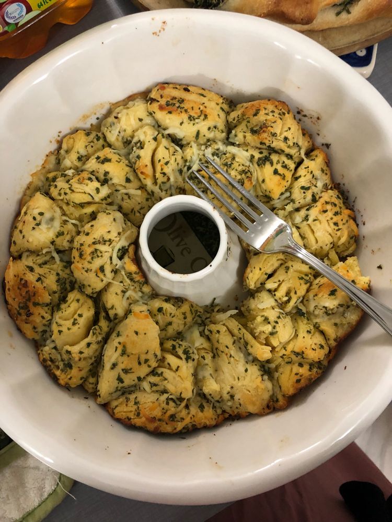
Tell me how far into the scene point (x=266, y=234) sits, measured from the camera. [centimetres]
40.3
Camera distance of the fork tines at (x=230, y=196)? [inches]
15.9
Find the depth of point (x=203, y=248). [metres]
0.462
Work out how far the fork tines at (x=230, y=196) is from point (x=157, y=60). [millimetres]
101
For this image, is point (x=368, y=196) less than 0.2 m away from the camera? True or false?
false
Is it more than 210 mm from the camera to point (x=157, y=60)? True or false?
true
